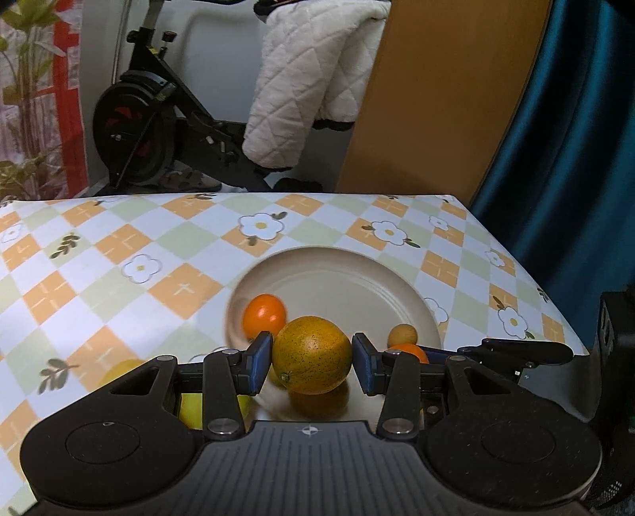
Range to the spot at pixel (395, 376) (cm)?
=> Around 8.5 cm.
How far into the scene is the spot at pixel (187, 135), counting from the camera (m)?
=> Around 0.957 m.
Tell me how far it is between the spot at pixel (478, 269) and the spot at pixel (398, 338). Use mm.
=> Around 239 mm.
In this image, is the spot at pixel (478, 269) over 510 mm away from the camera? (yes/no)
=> No.
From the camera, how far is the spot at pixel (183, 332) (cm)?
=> Around 24.0 cm.
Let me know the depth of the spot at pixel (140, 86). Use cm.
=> Around 80.0 cm.
